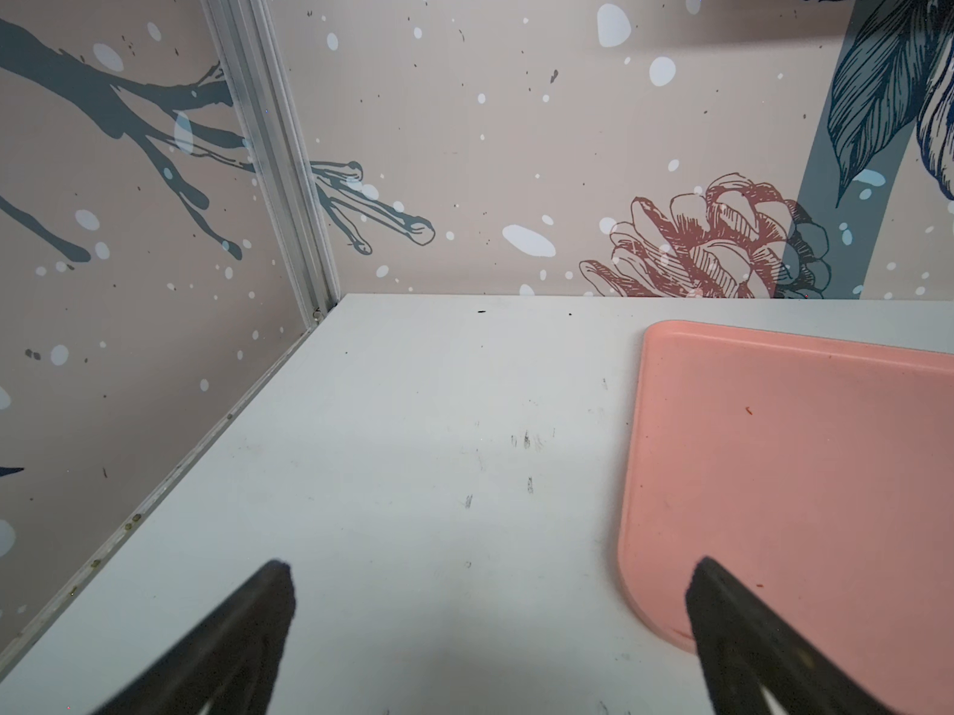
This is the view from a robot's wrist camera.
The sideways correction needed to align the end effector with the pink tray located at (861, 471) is twenty-three centimetres to the right.
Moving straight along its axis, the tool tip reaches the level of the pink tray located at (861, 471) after twelve centimetres.
